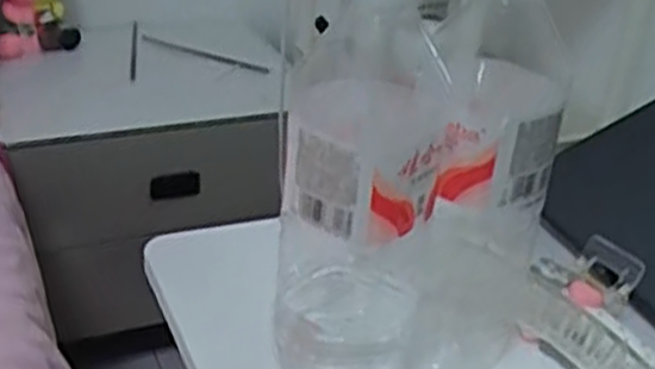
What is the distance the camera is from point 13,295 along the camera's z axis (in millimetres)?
819

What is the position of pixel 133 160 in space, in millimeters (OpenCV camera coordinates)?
(-264, -33, 1246)

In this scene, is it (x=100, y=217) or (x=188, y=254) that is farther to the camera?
(x=100, y=217)

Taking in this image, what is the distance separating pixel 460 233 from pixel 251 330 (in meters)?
0.218

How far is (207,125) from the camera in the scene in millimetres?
1286

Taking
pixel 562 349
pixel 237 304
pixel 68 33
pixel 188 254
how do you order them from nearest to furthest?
1. pixel 562 349
2. pixel 188 254
3. pixel 237 304
4. pixel 68 33

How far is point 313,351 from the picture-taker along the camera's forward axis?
18.56 inches

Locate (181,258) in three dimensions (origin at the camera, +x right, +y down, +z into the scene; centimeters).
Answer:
(-9.4, 4.8, 59.1)

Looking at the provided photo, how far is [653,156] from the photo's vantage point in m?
0.668

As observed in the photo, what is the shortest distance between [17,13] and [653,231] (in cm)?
105.4

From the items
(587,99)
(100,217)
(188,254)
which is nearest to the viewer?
(188,254)

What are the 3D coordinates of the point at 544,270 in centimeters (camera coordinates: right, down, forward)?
(11.6, 4.6, 49.7)

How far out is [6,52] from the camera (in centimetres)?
132.4

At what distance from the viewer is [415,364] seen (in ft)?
1.604

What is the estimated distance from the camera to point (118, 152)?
1.233m

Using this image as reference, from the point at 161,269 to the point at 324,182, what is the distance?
0.231 metres

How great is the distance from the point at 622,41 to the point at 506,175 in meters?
0.418

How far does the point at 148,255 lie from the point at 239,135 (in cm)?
73.9

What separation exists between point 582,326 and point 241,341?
0.902ft

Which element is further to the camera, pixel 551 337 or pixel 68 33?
pixel 68 33

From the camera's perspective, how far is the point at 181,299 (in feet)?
2.047

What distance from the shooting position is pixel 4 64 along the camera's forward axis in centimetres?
129.9
